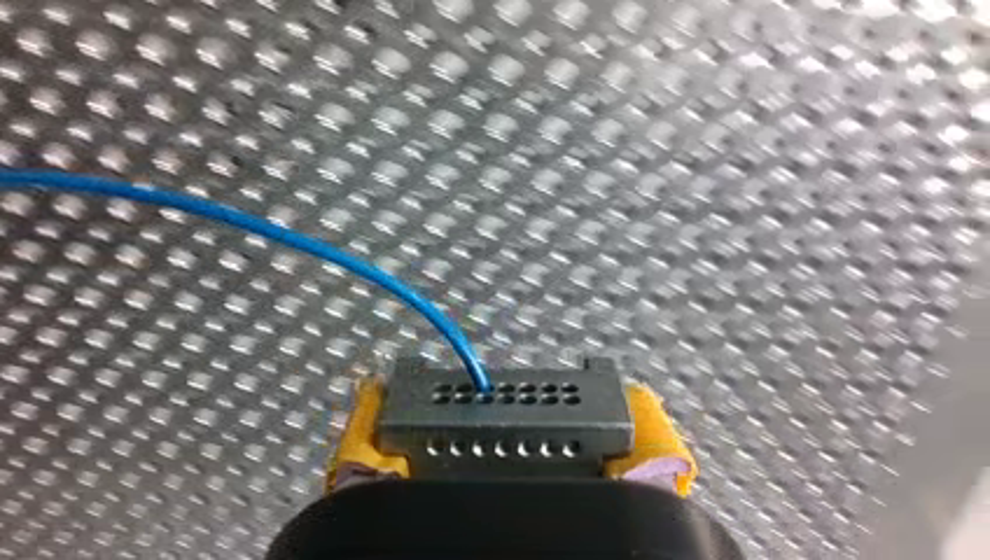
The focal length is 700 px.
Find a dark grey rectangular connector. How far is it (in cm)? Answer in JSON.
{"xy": [540, 428], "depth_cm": 11.2}
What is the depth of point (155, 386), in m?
0.309
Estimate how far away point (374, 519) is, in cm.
8.0
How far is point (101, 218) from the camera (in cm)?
27.1
